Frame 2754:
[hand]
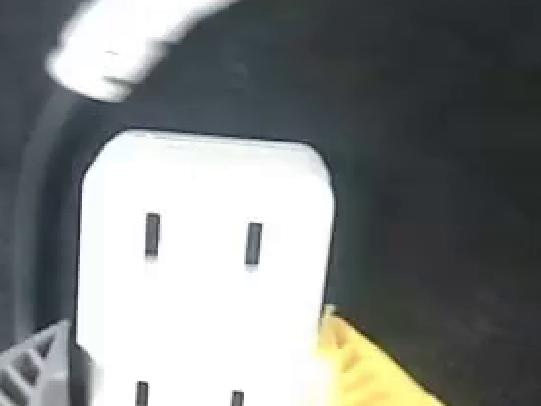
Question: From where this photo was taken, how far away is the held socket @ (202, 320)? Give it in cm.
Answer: 11.0 cm

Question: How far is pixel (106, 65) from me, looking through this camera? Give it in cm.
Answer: 11.0 cm

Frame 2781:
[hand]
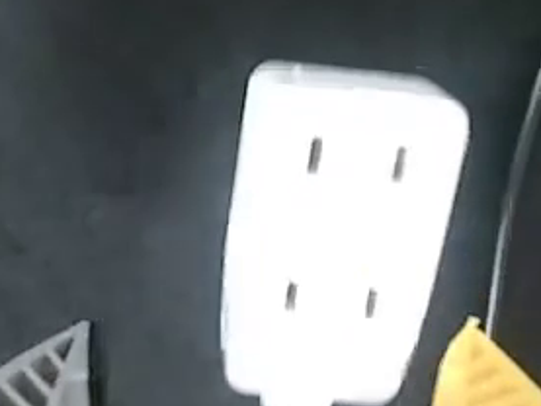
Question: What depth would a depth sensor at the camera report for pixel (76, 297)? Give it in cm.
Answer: 15.1 cm

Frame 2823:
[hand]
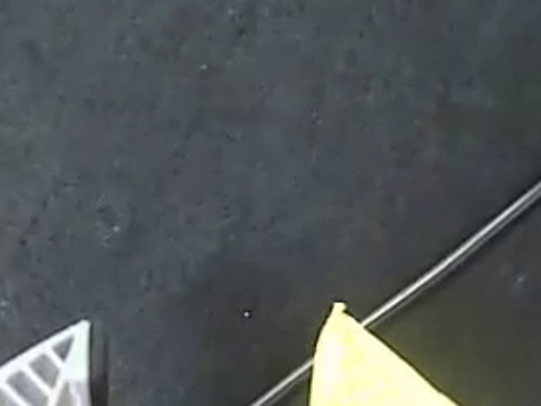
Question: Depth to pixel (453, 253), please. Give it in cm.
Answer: 17.4 cm

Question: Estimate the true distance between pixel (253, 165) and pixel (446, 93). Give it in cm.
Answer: 3.9 cm

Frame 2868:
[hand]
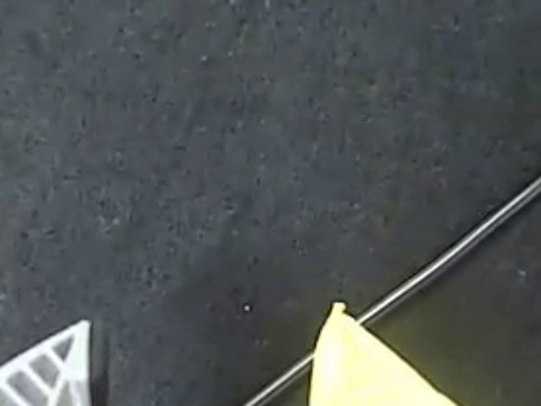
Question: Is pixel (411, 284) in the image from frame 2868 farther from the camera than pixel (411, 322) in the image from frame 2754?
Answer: yes

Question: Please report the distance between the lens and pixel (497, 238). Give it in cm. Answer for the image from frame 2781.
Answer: 15.4 cm

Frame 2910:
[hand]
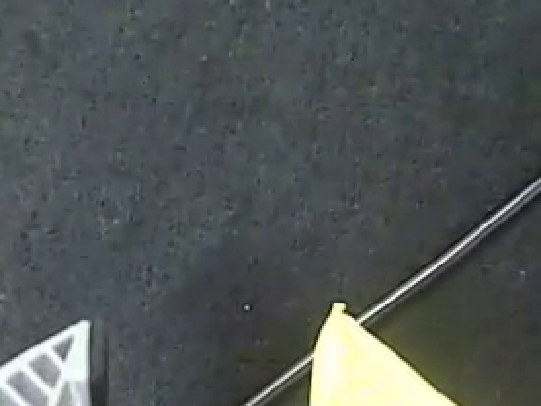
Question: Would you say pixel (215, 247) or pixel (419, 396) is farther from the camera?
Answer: pixel (215, 247)

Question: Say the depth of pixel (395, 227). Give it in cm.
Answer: 17.0 cm

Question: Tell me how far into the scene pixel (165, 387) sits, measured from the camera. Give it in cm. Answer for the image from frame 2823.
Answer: 16.4 cm

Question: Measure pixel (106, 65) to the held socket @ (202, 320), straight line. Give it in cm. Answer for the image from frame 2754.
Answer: 3.4 cm

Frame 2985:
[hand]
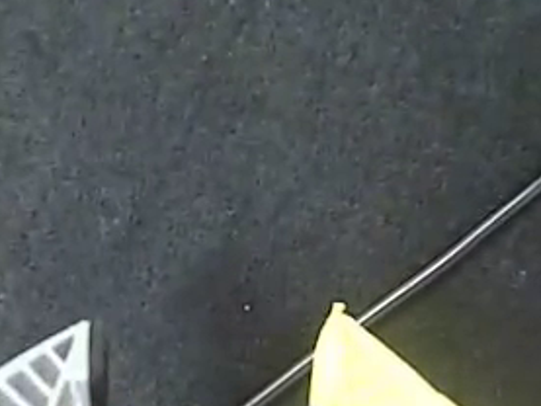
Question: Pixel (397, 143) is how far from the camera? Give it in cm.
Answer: 17.0 cm

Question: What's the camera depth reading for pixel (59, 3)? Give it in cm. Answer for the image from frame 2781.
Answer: 13.3 cm

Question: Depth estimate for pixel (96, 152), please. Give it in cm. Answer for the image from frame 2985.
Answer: 15.9 cm

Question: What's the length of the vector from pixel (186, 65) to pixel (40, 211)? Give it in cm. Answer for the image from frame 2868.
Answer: 3.8 cm

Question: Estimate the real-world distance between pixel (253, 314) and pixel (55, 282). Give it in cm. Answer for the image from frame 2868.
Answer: 3.7 cm

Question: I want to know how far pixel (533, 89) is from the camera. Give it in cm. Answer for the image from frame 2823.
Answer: 17.7 cm

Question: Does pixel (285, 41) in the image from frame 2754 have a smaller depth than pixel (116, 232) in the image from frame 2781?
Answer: yes

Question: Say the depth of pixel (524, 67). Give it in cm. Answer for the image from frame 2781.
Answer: 14.4 cm

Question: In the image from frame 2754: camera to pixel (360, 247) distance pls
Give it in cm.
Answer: 12.2 cm

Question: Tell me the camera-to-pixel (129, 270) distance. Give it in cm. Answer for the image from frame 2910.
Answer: 16.1 cm

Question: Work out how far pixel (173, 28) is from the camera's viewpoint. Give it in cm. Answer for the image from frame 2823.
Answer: 16.3 cm

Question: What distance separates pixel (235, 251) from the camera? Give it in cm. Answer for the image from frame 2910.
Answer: 16.4 cm

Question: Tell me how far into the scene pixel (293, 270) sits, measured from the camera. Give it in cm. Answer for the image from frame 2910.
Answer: 16.7 cm

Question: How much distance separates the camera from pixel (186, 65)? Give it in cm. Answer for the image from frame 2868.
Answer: 16.2 cm

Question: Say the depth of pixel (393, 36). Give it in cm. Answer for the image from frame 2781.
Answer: 14.0 cm

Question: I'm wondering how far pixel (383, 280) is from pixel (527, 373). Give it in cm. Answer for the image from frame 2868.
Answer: 3.3 cm

